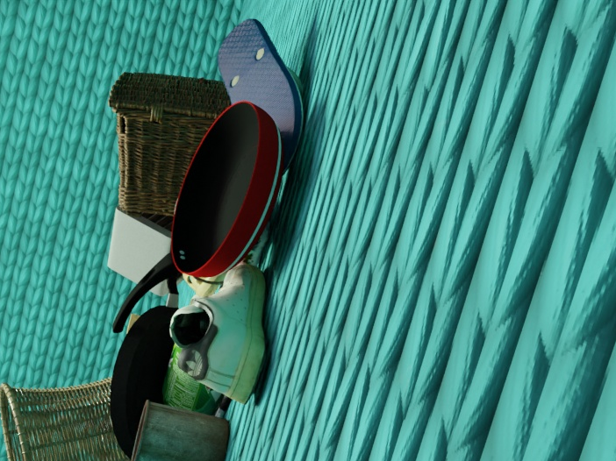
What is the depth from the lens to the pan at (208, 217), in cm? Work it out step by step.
Edge pixels: (227, 107), (121, 331)
True size parallel to the image plane ≈ 30.1 cm
Size in pixels = √((227 - 121)² + (331 - 107)²) = 248 px
Focal length ≈ 810 px
Depth = focal length · true size / size in pixels = 810 · 30.1 / 248 = 98.3 cm
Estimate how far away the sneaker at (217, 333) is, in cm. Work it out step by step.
Edge pixels: (242, 262), (242, 403)
True size parallel to the image plane ≈ 16.0 cm
Size in pixels = 403 - 262 = 141 px
Depth = focal length · true size / size in pixels = 810 · 16.0 / 141 = 91.9 cm
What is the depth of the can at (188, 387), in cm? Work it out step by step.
Edge pixels: (178, 346), (164, 403)
True size parallel to the image plane ≈ 7.7 cm
Size in pixels = √((178 - 164)² + (403 - 346)²) = 59 px
Depth = focal length · true size / size in pixels = 810 · 7.7 / 59 = 105.7 cm
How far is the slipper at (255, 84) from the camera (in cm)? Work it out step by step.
Edge pixels: (228, 34), (296, 148)
True size parallel to the image plane ≈ 17.4 cm
Size in pixels = √((296 - 228)² + (148 - 34)²) = 133 px
Depth = focal length · true size / size in pixels = 810 · 17.4 / 133 = 106.0 cm
